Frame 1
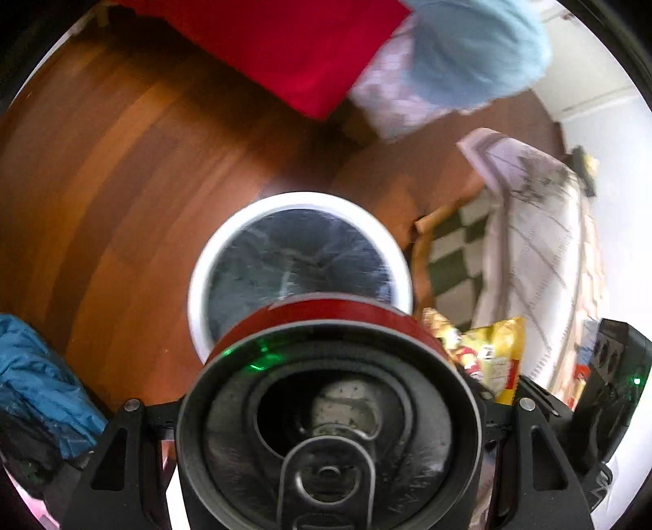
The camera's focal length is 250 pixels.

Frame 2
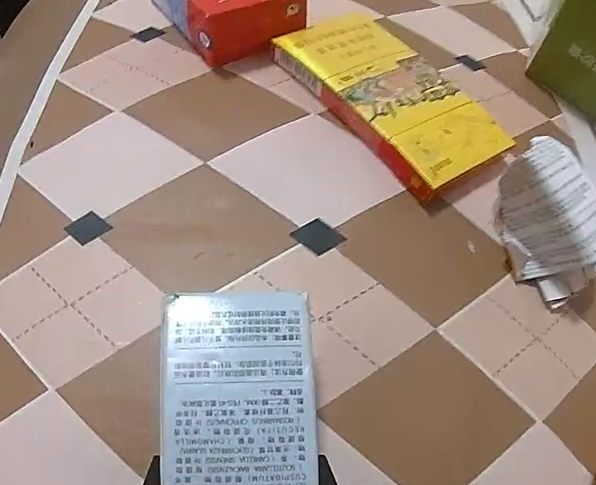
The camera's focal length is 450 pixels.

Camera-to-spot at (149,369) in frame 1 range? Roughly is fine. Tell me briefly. 43 centimeters, roughly.
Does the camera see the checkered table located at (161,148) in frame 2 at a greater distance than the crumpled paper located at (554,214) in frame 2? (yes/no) yes
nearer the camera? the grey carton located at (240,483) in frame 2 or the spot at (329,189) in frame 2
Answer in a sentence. The grey carton located at (240,483) in frame 2 is closer.
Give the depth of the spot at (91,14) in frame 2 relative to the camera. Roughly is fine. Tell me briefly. 22 centimeters, roughly.
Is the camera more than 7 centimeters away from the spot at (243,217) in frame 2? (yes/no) yes
